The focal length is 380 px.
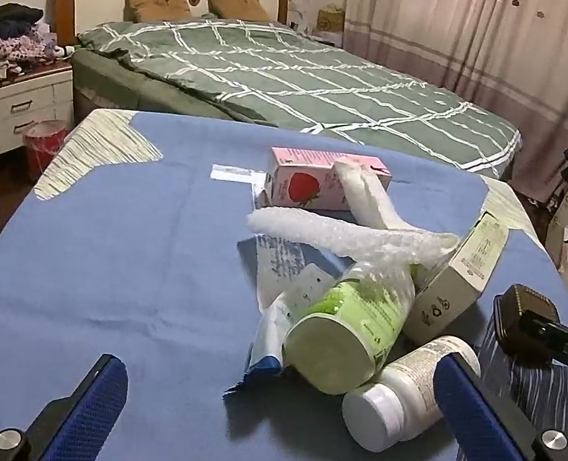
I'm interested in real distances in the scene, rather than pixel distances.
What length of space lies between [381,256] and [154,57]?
5.324 ft

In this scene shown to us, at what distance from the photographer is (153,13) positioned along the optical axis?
6.070 ft

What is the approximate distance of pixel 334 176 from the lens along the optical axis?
0.358 m

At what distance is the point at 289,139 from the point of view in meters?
0.462

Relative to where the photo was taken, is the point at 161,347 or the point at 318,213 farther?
the point at 318,213

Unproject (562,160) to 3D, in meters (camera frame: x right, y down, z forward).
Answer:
(2.116, -0.572, 2.279)

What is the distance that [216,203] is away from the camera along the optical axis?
356 mm

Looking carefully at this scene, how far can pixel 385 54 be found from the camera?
299.4 centimetres

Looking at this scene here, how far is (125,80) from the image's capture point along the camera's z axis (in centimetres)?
137.7

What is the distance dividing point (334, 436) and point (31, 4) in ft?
7.684

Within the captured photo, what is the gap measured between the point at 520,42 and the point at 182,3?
245.0 centimetres

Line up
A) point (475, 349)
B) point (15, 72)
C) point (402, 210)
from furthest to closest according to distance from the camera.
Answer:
1. point (15, 72)
2. point (402, 210)
3. point (475, 349)

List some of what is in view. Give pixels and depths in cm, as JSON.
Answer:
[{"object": "white pill bottle", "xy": [402, 395], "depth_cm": 18.1}, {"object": "bed", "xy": [279, 77], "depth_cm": 151.7}, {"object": "pink strawberry box", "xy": [316, 179], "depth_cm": 35.4}, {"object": "green-labelled jar", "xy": [350, 324], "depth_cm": 18.5}, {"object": "carton", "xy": [458, 281], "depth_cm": 22.5}, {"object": "bench", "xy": [130, 244], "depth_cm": 29.0}]

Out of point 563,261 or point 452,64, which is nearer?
point 563,261

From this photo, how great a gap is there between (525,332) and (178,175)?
0.360 meters

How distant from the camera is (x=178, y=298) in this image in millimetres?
256

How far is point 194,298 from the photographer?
10.18 inches

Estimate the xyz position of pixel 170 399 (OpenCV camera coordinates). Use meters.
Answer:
(-0.065, 0.096, 0.194)
